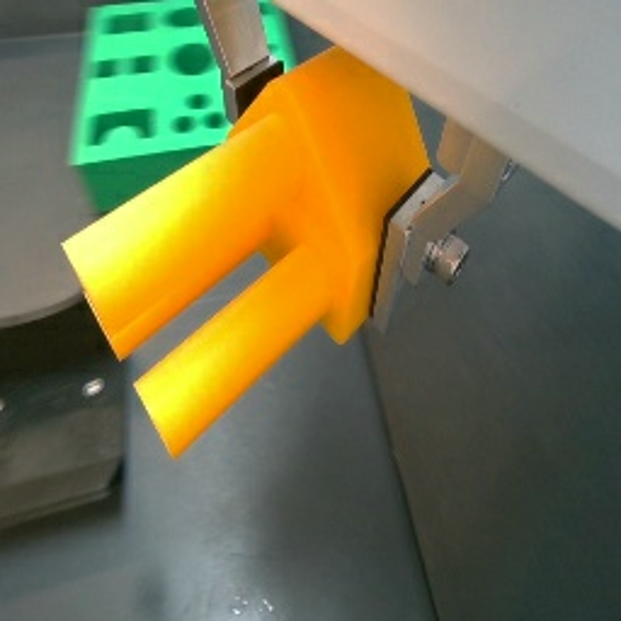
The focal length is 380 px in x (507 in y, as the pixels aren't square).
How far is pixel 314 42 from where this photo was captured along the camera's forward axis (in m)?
0.51

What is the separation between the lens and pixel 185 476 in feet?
0.94

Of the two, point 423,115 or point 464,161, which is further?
point 423,115

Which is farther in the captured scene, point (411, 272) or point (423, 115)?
point (423, 115)

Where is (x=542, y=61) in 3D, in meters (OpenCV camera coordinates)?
(0.036, -0.028, 0.056)

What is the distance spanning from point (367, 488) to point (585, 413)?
14.6 cm

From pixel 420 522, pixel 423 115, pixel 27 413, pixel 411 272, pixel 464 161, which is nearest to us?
pixel 464 161

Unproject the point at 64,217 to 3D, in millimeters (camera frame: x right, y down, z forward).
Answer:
(-250, -73, 392)

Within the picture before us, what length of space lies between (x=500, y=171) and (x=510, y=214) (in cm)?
19.9

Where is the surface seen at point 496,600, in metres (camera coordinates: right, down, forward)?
(0.115, 0.130, 0.224)

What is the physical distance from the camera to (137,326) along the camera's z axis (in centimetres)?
10.6

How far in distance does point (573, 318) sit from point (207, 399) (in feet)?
0.72

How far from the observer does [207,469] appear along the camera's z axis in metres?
0.29

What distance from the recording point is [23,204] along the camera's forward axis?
1.302 ft

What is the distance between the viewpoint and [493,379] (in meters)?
0.25

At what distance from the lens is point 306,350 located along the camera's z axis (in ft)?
1.10

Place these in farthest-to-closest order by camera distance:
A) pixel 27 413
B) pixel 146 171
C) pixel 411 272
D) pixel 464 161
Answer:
pixel 146 171, pixel 27 413, pixel 411 272, pixel 464 161

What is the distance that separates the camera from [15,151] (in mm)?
430

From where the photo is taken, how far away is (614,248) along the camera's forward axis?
215mm

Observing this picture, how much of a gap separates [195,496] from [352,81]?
0.24 meters

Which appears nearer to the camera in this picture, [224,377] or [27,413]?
[224,377]

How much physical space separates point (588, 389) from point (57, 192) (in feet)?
1.60

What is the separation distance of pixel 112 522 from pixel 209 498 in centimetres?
6.9
